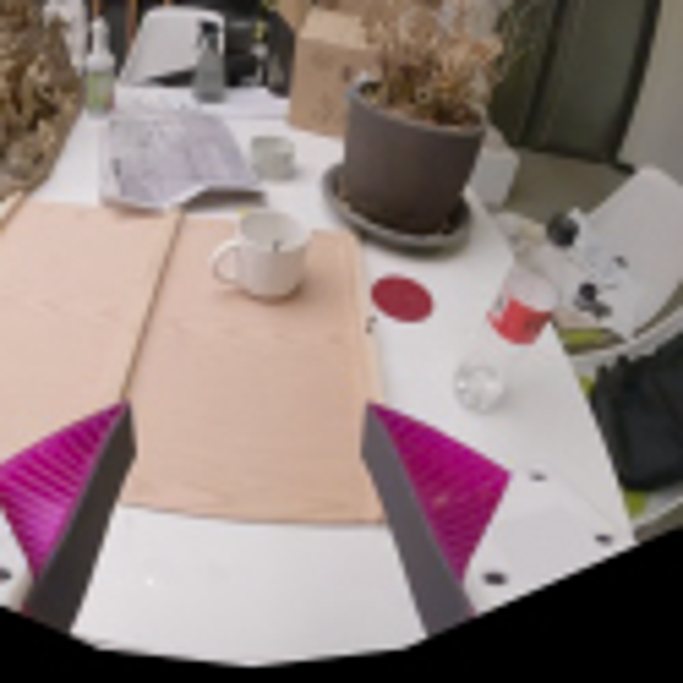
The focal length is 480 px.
How far back from the lens is the spot at (570, 226) in inches? -> 15.2 inches
Give a pixel on a red coaster, and its distance along the optical axis in inches. -> (407, 303), 25.7 inches
Which lies at the greater depth: the spot at (204, 68) or the spot at (2, 308)? -> the spot at (204, 68)
Point to the white table. -> (243, 587)
